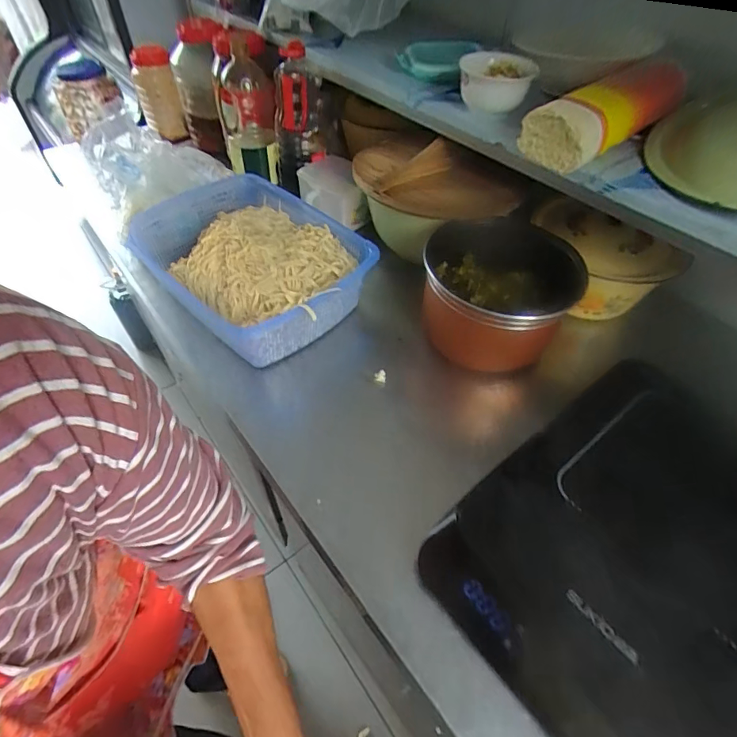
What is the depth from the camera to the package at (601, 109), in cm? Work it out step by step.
Opposite edges: (524, 157), (682, 68)
Physical size parallel to the image plane ≈ 24.7 cm
Apparent size = √((682 - 524)² + (157 - 68)²) = 181 px
Focal length ≈ 440 px
Distance = focal length × physical size / apparent size = 440 × 24.7 / 181 = 60.0 cm
